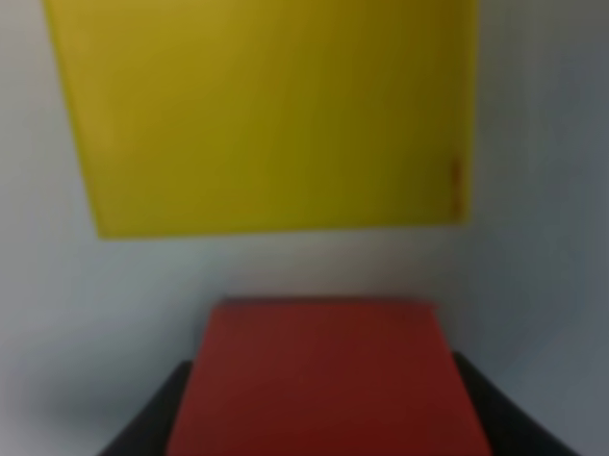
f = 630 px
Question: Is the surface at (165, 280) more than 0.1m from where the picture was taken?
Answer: Yes.

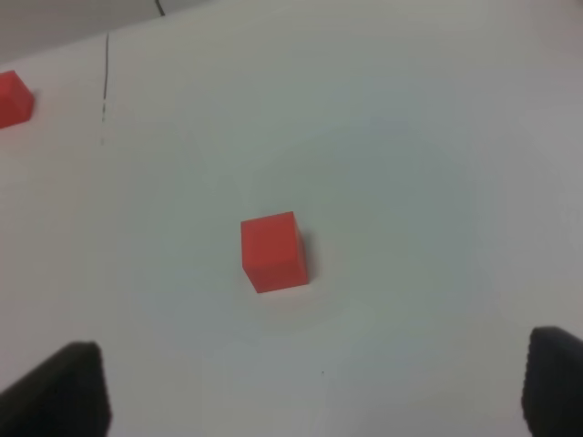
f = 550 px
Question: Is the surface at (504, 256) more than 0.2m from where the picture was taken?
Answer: Yes.

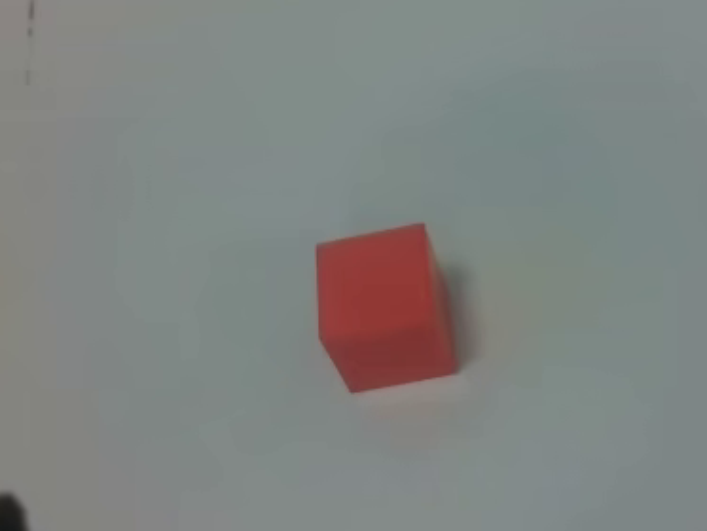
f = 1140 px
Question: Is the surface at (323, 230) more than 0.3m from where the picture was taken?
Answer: Yes.

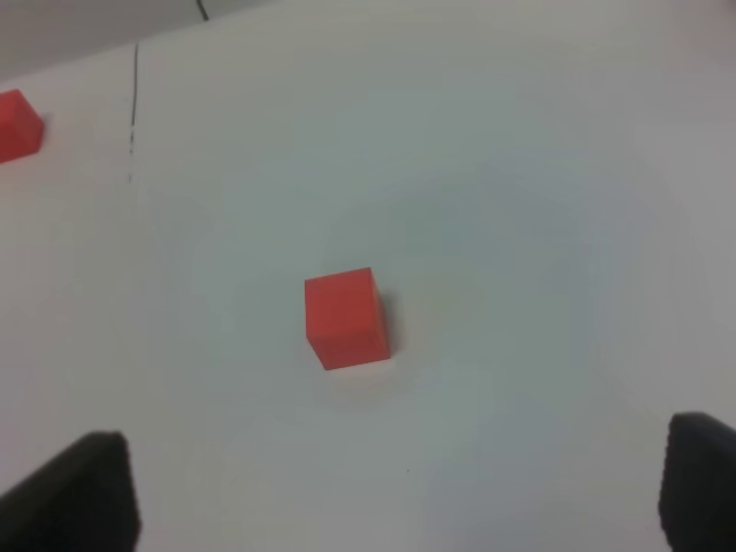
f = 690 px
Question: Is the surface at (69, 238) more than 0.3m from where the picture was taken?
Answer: Yes.

